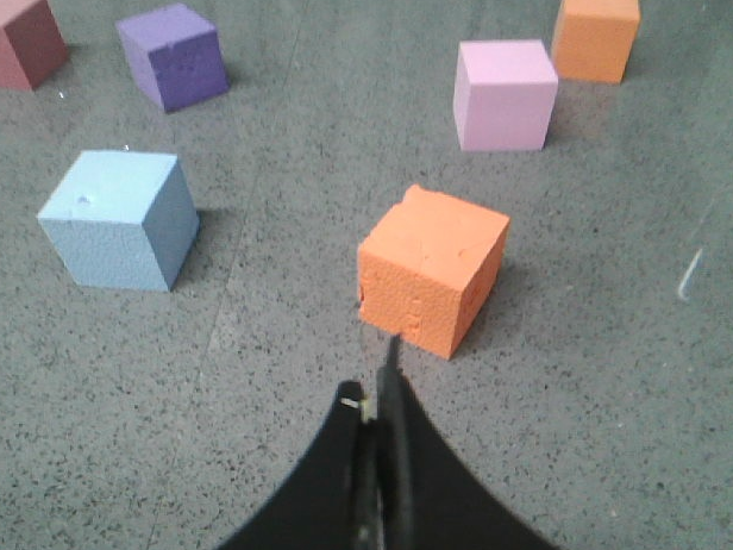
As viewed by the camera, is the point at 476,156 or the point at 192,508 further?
the point at 476,156

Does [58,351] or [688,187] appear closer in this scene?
[58,351]

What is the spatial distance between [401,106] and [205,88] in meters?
0.17

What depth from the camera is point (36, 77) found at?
1.695 feet

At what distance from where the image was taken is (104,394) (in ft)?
1.03

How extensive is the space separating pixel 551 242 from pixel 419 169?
113 millimetres

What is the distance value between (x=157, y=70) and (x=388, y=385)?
1.408ft

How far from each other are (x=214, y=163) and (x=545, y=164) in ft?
0.82

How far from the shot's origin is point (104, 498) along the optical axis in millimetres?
278

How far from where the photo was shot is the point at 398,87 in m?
0.52

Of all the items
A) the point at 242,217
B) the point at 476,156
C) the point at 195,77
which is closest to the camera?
the point at 242,217

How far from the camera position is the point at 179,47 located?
18.07 inches

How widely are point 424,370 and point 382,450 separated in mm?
227

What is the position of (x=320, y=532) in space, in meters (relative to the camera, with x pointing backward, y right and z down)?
(-0.067, -0.005, 0.029)

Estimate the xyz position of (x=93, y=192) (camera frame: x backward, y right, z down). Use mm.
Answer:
(-335, -156, -47)

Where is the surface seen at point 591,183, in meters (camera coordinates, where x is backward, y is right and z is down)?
(-0.424, 0.162, -0.066)

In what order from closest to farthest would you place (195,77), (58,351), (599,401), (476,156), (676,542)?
(676,542), (599,401), (58,351), (476,156), (195,77)

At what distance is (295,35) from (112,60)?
175 millimetres

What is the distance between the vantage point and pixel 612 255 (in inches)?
14.84

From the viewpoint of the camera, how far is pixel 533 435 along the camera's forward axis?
29.6 cm

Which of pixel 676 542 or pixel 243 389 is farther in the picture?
pixel 243 389

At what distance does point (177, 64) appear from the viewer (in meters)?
0.47

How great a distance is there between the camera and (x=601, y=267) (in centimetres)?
37.0
